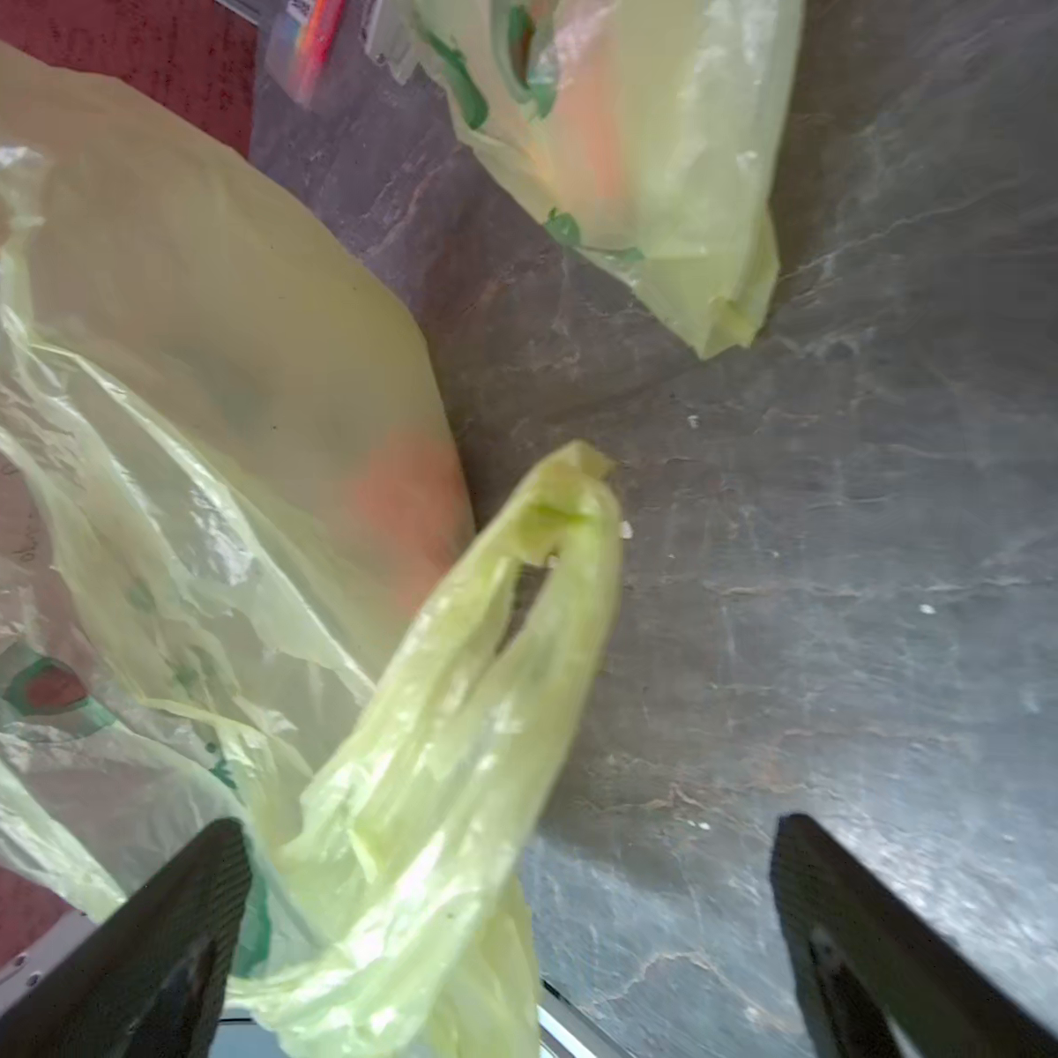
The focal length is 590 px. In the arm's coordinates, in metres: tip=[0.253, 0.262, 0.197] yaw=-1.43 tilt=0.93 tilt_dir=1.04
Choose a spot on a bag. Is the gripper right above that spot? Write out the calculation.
Bag: at (66, 383)
Spot straight below the gripper: (861, 688)
Offset right in the image ≈ -0.151 m
Offset up in the image ≈ 0.092 m
Image right, in the arm's axes = (cos(yaw), sin(yaw)) = (cos(-1.43), sin(-1.43)) = (0.140, -0.990)
Image up, in the arm's axes = (-sin(yaw), cos(yaw)) = (0.990, 0.140)
Move = offset right × image right + offset up × image up = -0.151 × (0.140, -0.990) + 0.092 × (0.990, 0.140) = (0.070, 0.162) m
Target = tip + move = (0.253, 0.262) + (0.070, 0.162) = (0.323, 0.424) m
Length of the move = √(0.070² + 0.162²) = 0.176 m
Lined up (within 0.02 m)? 0.176 ≥ 0.02, so no
